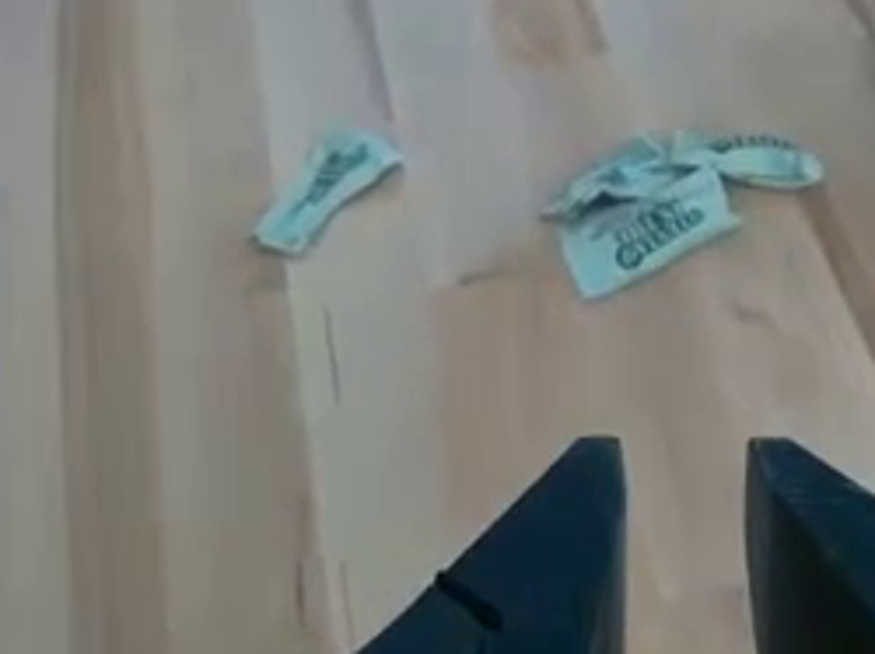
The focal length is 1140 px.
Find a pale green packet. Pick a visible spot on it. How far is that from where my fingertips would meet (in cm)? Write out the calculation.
Where the fingertips would meet: at (709, 497), depth ≈ 10.9 cm
Pale green packet: at (351, 155), depth ≈ 40.9 cm
Ahead = object depth − fingertip depth = 40.9 − 10.9 = 30.0 cm
Right of the fingertips ≈ -9.9 cm
Down from the fingertips ≈ -7.2 cm
Straight-line distance = √(ahead² + right² + down²) = √(30.0² + (-9.9)² + (-7.2)²) = 32.4 cm
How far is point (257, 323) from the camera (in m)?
0.375
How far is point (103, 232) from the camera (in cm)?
39.7
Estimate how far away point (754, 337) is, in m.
0.367
